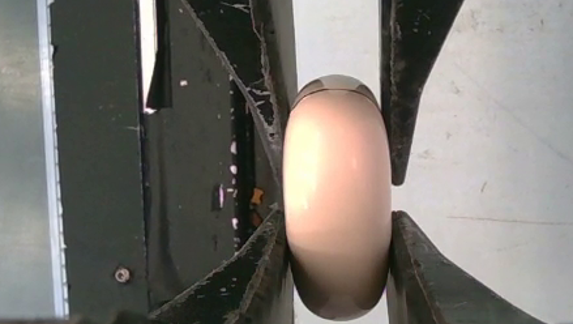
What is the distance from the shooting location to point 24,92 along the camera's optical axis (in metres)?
0.38

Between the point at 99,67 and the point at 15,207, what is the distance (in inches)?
4.44

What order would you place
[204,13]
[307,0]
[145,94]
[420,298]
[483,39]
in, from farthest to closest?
[145,94], [307,0], [483,39], [204,13], [420,298]

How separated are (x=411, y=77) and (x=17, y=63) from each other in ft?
1.08

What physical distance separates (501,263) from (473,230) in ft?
0.08

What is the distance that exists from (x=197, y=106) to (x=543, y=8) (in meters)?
0.21

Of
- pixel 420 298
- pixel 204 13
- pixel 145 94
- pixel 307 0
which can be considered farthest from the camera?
pixel 145 94

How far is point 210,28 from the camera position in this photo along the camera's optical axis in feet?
0.36

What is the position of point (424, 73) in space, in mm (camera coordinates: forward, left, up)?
(117, -30, 19)

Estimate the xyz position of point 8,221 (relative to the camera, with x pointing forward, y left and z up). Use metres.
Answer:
(0.393, 0.184, -0.039)

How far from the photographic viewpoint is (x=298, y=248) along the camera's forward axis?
0.388 feet

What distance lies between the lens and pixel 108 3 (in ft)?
1.17

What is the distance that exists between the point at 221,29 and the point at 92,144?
28.1cm

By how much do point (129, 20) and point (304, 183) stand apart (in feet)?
0.90

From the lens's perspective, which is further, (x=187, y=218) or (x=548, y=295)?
(x=187, y=218)

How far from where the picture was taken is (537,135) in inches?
11.97

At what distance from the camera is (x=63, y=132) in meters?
0.37

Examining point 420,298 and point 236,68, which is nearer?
point 420,298

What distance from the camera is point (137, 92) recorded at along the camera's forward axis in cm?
35.7

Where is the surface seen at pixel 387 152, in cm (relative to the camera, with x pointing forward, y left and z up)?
(11.9, -2.2, 0.2)

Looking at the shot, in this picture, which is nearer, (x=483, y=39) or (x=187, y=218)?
(x=483, y=39)

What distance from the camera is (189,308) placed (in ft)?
0.28

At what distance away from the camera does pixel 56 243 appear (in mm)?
383
